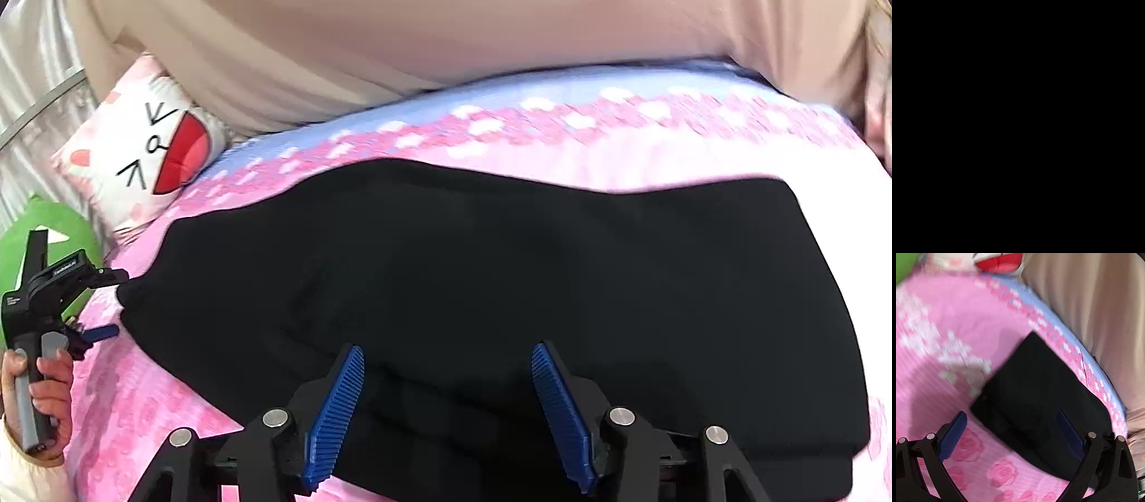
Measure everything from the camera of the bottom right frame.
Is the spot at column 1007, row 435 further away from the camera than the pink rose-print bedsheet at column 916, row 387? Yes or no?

yes

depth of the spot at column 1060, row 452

5.6 inches

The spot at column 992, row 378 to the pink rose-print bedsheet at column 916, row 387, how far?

3.7 inches

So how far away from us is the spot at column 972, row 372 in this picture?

5.2 inches

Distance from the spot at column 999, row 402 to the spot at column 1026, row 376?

2.2 inches

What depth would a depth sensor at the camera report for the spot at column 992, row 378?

5.7 inches

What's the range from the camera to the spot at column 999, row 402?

5.2 inches

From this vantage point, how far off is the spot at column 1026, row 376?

6.6 inches

